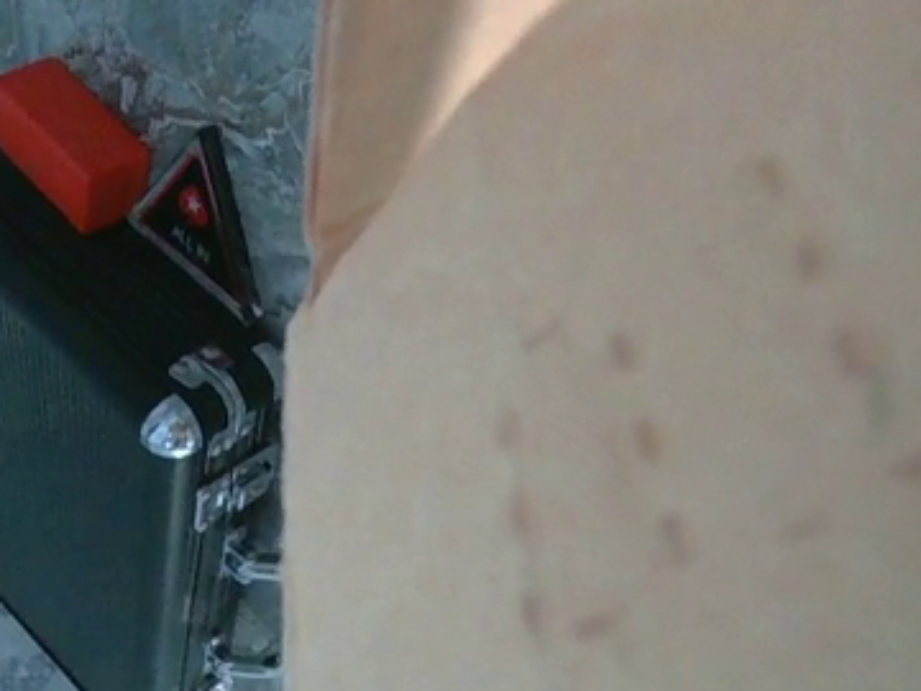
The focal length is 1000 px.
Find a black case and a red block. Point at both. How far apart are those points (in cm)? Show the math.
Black case: at (95, 400), depth ≈ 35.4 cm
Red block: at (55, 129), depth ≈ 36.2 cm
Gap in the image plane ≈ 10.1 cm
Depth gap = 36.2 - 35.4 = 0.8 cm
Straight-line distance = √(gap in the image plane² + depth gap²) = √(10.1² + 0.8²) = 10.1 cm
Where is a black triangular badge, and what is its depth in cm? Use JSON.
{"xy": [188, 213], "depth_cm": 35.9}
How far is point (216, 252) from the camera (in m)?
0.36
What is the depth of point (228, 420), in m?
0.35
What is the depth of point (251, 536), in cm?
43.0
